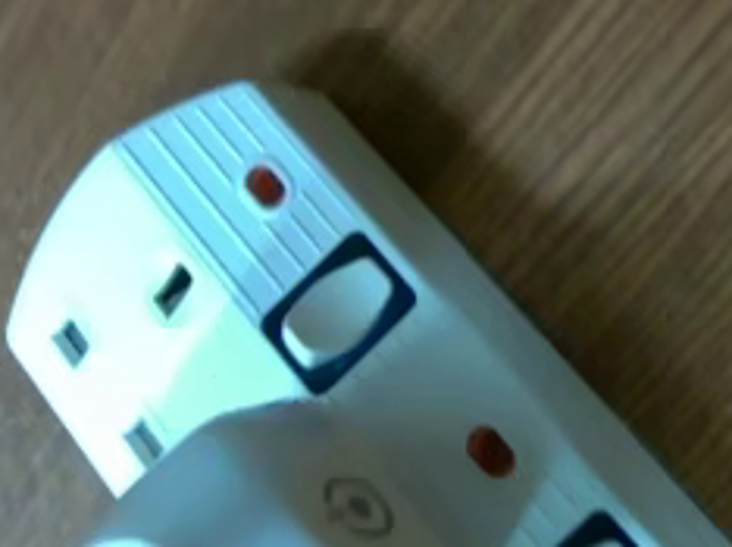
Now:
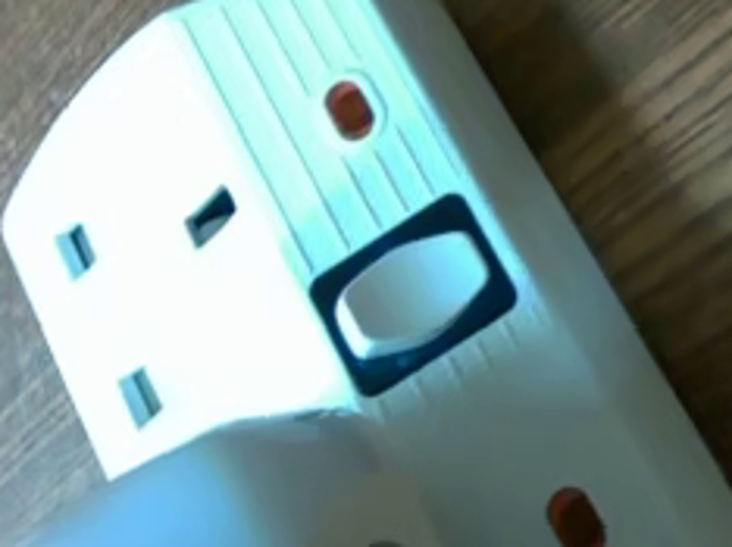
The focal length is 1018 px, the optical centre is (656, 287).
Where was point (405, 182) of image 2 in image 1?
[317, 231]
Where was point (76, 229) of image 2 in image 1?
[68, 326]
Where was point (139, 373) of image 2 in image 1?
[139, 425]
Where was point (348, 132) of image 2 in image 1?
[267, 204]
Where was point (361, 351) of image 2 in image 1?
[307, 362]
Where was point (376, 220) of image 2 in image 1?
[301, 264]
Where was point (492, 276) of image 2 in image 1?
[395, 286]
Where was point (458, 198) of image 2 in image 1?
[359, 234]
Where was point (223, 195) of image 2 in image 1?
[180, 271]
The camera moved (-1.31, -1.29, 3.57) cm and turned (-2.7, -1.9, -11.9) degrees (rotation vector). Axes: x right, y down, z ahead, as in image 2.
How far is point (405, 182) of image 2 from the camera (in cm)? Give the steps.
Match in image 1: (317, 231)
Lens distortion: small
Without the rotation = (317, 231) rotated by (2.7, 1.9, 11.9) degrees = (376, 119)
Parallax in y = 119 - 182 = -63 px
Pixels from centre = 119 - 287 = -168 px
Depth = (focal length * move down - pixels from centre * move ahead) / parallax = (1018 * (-1.29) - (-168) * 3.57) / (-63) = (-1313.22 - (-599.76)) / (-63) = -713.46 / (-63) = 11.3 cm
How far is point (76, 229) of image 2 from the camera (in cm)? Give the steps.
Match in image 1: (68, 326)
Lens distortion: small
Without the rotation = (68, 326) rotated by (2.7, 1.9, 11.9) degrees = (120, 161)
Parallax in y = 161 - 229 = -68 px
Pixels from centre = 161 - 287 = -126 px
Depth = (focal length * move down - pixels from centre * move ahead) / parallax = (1018 * (-1.29) - (-126) * 3.57) / (-68) = (-1313.22 - (-449.82)) / (-68) = -863.4 / (-68) = 12.7 cm
